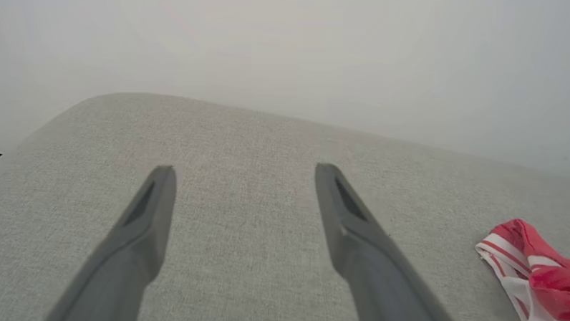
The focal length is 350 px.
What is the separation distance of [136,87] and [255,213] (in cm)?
52.7

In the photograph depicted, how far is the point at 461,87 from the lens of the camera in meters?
0.67

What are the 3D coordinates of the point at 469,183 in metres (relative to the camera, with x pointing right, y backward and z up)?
(0.195, -0.399, -0.024)

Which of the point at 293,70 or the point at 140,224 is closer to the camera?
the point at 140,224

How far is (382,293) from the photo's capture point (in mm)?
71

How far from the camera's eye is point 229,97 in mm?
704

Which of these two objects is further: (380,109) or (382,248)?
(380,109)

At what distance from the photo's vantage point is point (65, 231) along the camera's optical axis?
261 mm

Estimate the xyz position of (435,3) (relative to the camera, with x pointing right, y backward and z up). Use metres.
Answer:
(0.252, -0.584, 0.262)

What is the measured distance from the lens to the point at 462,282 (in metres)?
0.29

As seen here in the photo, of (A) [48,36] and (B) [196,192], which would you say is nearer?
(B) [196,192]

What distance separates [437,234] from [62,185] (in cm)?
33.1

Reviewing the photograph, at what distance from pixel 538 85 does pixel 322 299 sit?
0.64 metres

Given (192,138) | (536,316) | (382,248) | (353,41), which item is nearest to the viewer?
(382,248)

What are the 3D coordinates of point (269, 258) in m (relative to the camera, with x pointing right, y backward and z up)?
(-0.012, -0.276, -0.073)

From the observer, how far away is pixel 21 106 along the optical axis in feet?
2.47

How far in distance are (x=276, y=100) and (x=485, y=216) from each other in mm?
440

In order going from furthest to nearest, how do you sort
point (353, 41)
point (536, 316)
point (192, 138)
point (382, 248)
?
1. point (353, 41)
2. point (192, 138)
3. point (536, 316)
4. point (382, 248)

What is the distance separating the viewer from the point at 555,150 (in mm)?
741

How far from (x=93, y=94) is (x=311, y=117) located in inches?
18.53

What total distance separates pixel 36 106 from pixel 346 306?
82.1cm

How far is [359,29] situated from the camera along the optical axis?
616 mm

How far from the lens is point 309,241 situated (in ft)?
0.97
